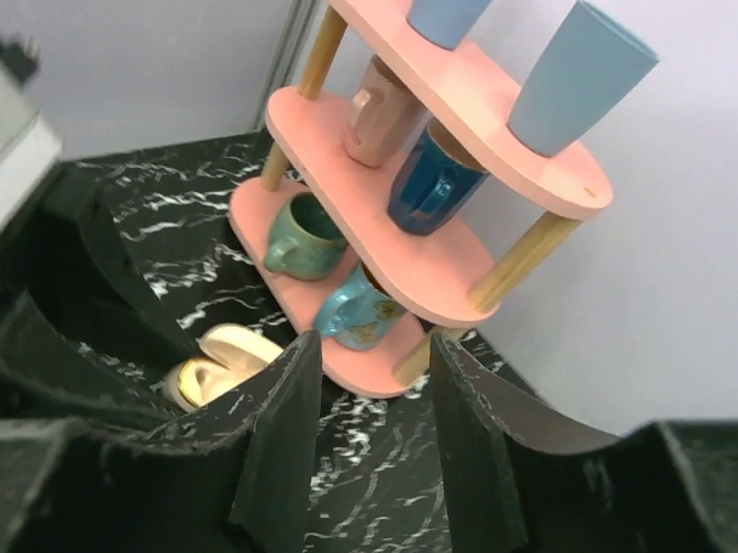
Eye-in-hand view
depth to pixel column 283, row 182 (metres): 0.76
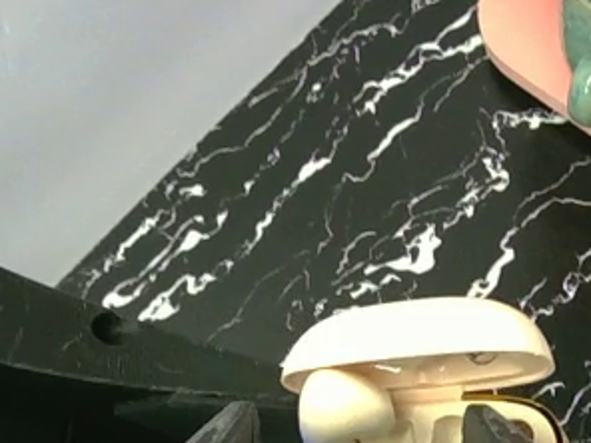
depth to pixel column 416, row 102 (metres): 0.62
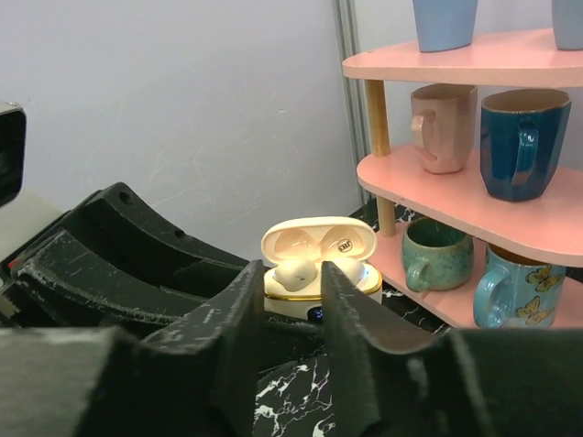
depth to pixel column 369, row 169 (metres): 0.58
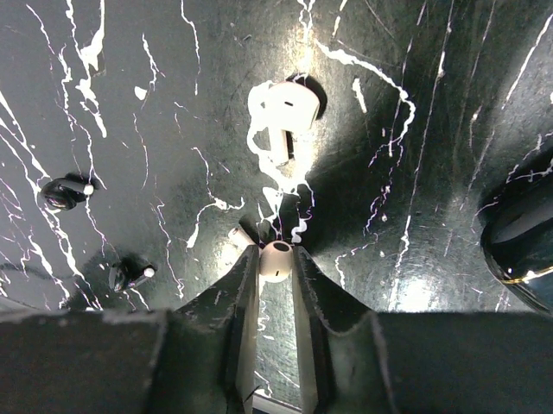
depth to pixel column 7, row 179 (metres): 0.21
